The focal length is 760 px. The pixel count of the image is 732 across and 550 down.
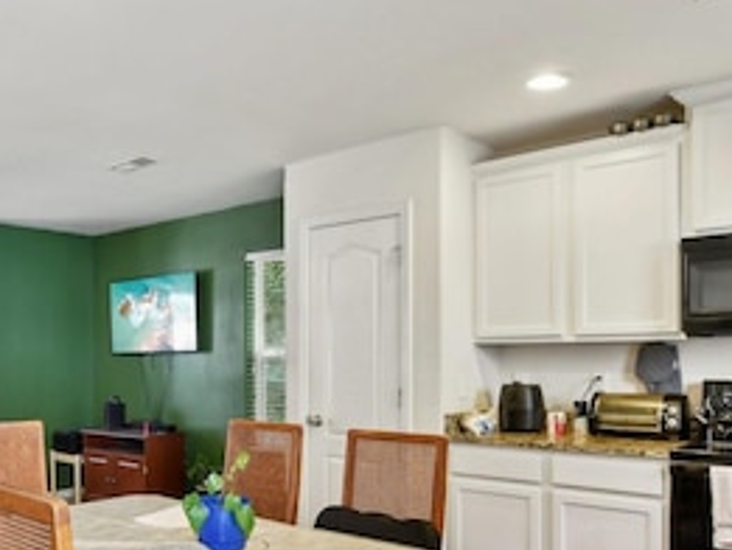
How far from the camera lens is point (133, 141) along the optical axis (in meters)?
3.99

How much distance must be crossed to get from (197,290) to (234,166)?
4.83 feet

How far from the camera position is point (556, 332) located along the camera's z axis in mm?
3916

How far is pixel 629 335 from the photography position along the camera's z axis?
3749 mm

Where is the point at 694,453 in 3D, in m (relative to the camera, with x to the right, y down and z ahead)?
(1.27, 0.73, 3.29)

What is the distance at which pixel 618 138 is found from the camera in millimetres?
3836

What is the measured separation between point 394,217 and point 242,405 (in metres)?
2.09

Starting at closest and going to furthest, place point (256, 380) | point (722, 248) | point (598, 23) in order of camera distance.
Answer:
1. point (598, 23)
2. point (722, 248)
3. point (256, 380)

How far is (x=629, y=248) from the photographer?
12.4 ft

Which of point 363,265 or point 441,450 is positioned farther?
point 363,265

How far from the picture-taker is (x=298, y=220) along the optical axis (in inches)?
176

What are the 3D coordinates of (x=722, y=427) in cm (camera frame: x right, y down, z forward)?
(147, 68, 354)

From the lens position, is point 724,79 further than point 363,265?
No

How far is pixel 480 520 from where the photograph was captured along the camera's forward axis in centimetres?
369

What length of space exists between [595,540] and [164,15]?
274cm

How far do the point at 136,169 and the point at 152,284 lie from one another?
164 centimetres

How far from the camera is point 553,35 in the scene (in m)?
3.03

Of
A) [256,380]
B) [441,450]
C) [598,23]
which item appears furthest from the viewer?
[256,380]

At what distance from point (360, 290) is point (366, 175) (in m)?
0.61

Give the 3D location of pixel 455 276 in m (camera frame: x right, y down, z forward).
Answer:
(0.41, 0.03, 4.03)

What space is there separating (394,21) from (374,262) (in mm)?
1568

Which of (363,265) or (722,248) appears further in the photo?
(363,265)

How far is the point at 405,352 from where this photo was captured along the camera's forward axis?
3968 mm
